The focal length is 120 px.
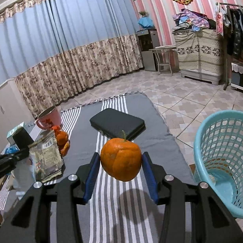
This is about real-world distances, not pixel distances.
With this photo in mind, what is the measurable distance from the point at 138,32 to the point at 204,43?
1.60 m

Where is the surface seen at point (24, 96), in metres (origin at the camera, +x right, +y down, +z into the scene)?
(-1.800, -0.478, 1.692)

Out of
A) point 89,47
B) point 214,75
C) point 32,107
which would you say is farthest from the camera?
point 89,47

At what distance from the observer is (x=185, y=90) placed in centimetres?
144.1

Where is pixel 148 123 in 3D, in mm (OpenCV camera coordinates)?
(66, 5, 293)

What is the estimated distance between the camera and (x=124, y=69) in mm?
2662

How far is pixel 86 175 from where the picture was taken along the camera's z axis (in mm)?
79

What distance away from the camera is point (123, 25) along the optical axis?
7.091 feet

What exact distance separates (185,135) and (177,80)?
1310mm

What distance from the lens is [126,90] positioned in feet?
6.05

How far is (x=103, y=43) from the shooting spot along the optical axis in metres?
2.19

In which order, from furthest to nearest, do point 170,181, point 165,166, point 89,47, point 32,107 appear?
point 89,47 → point 32,107 → point 165,166 → point 170,181

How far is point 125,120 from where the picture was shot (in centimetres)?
29.8

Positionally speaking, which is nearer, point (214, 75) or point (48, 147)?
point (48, 147)

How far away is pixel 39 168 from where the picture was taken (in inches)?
8.64

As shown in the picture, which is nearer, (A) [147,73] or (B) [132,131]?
(B) [132,131]

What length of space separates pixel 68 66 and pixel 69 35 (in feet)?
2.20

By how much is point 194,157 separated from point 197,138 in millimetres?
39

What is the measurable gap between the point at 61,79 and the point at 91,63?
69.3cm

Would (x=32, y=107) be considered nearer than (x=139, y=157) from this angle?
No

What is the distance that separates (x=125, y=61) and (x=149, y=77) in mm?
809

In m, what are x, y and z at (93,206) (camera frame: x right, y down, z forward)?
(-0.043, 0.130, 0.151)

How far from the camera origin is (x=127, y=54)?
8.324ft
